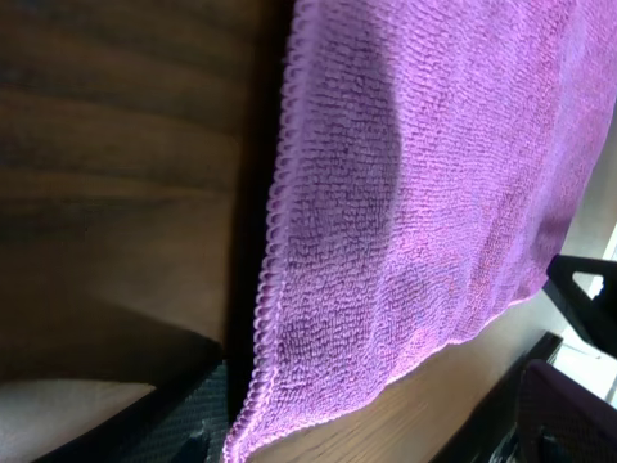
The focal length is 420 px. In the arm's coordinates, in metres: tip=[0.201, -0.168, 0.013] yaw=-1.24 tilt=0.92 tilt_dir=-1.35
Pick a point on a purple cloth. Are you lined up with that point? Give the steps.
Purple cloth: at (450, 94)
Spot straight below the gripper: (321, 352)
Offset right in the picture: about 0.067 m
Offset up in the picture: about 0.049 m
Picture right, in the arm's axes = (cos(yaw), sin(yaw)) = (cos(-1.24), sin(-1.24)) = (0.325, -0.946)
Picture up, in the arm's axes = (-sin(yaw), cos(yaw)) = (0.946, 0.325)
Move = offset right * picture right + offset up * picture up = 0.067 * (0.325, -0.946) + 0.049 * (0.946, 0.325) = (0.068, -0.047) m
Goal = tip + move = (0.201, -0.168) + (0.068, -0.047) = (0.269, -0.215) m
Distance to move = sqrt(0.068^2 + (-0.047)^2) = 0.083 m
Lined up (within 0.02 m)? 0.083 >= 0.02, so no
